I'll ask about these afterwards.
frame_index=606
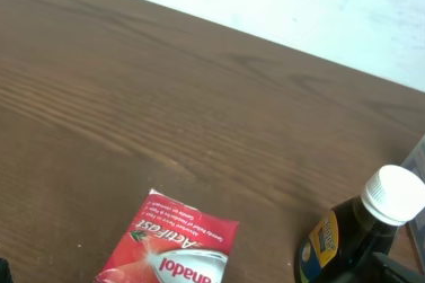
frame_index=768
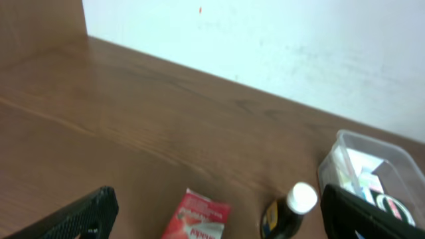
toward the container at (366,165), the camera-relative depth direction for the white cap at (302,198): farther
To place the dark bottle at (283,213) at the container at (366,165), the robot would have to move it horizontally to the right in the image.
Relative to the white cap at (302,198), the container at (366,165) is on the right in the image.
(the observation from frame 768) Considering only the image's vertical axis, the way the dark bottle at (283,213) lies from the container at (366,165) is down.
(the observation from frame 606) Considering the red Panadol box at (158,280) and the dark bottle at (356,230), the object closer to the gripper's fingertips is the red Panadol box.
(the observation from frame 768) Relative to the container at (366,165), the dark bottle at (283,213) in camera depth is closer.
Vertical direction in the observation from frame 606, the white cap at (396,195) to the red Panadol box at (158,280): down.
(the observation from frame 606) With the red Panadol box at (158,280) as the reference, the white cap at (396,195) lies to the right in the picture.
